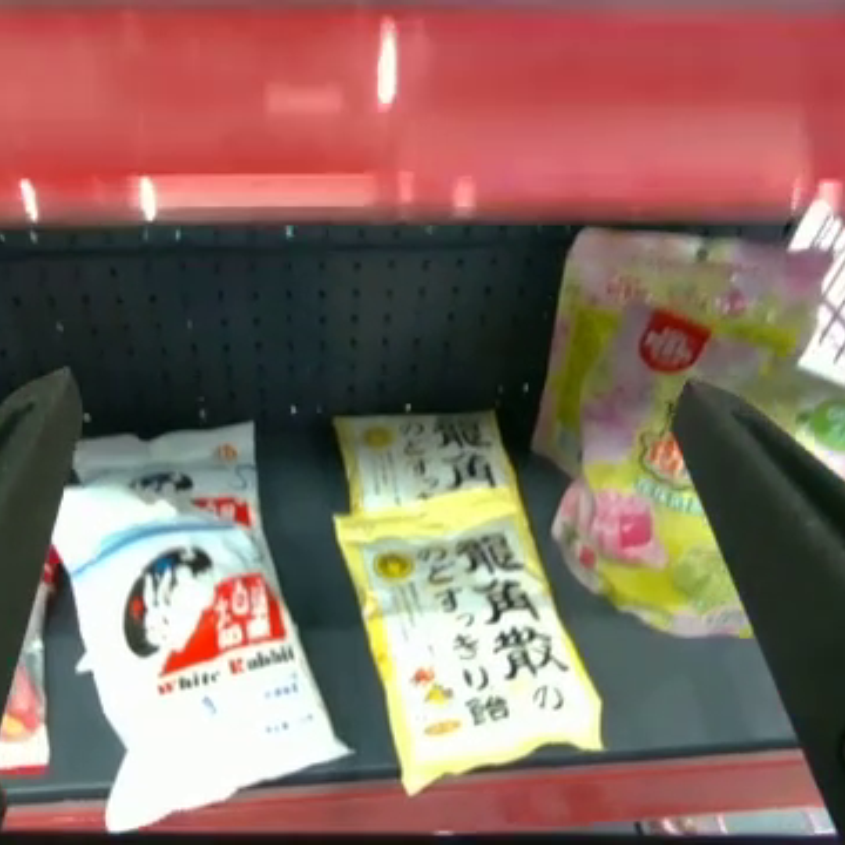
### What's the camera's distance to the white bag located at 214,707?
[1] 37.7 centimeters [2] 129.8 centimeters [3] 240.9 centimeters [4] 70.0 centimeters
1

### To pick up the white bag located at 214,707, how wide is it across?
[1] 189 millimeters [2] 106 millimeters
2

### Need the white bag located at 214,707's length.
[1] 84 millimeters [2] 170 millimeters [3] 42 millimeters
2

